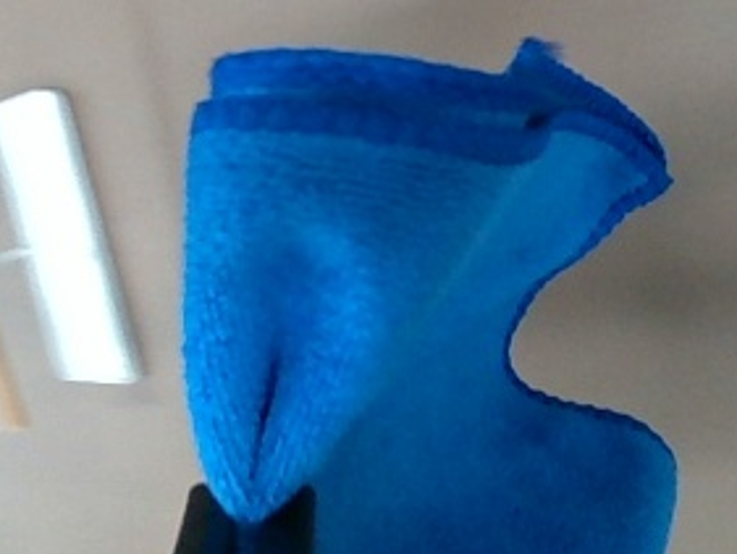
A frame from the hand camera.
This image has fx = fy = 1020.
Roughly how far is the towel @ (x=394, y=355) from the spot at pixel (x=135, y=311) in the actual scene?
about 64.0 centimeters
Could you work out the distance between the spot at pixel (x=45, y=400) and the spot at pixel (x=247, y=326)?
about 81.1 centimeters
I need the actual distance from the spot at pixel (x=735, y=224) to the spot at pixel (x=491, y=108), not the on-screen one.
about 29.0 centimeters
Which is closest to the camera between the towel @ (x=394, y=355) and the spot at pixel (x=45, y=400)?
the towel @ (x=394, y=355)
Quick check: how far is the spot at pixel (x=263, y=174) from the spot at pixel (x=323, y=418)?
about 3.8 centimeters
